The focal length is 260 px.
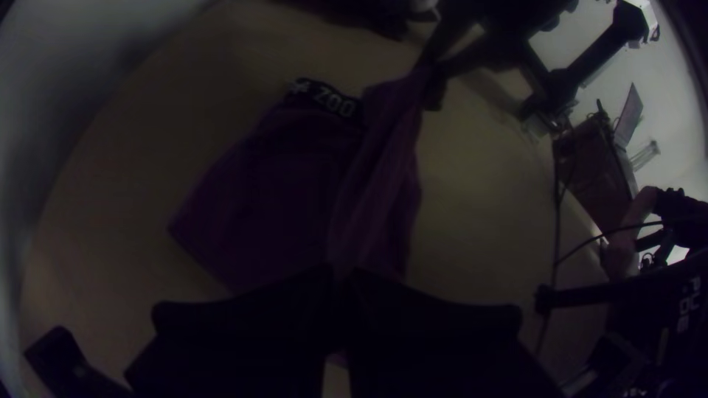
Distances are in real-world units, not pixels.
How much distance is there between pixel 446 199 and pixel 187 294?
313 mm

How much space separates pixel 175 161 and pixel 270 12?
1.131ft

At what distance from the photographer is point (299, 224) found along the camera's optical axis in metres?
0.25

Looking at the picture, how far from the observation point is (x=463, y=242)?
282 mm

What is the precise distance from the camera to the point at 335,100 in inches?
11.56

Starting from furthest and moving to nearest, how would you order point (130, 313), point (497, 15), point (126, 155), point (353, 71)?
1. point (353, 71)
2. point (126, 155)
3. point (130, 313)
4. point (497, 15)

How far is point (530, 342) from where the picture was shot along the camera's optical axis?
25.2 centimetres

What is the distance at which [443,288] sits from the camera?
25.9 cm

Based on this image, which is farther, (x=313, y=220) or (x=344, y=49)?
(x=344, y=49)

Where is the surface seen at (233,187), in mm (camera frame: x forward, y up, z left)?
(244, 17, 105)

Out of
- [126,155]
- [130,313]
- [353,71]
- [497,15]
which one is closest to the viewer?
[497,15]

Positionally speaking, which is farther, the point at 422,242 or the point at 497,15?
the point at 422,242

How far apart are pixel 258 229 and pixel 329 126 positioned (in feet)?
0.44

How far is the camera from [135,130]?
10.02 inches

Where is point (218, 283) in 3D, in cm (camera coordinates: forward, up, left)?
(22.3, -7.8, 11.6)

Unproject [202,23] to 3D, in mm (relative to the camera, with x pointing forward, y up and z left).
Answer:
(340, 342, 253)

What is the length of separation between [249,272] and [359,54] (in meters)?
0.35

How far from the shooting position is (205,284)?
0.722 feet

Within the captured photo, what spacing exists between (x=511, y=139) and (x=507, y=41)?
304 mm

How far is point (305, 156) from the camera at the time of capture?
0.860ft

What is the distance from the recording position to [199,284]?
0.22 m

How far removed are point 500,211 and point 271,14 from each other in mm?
513

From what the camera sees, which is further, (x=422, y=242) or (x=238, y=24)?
(x=238, y=24)
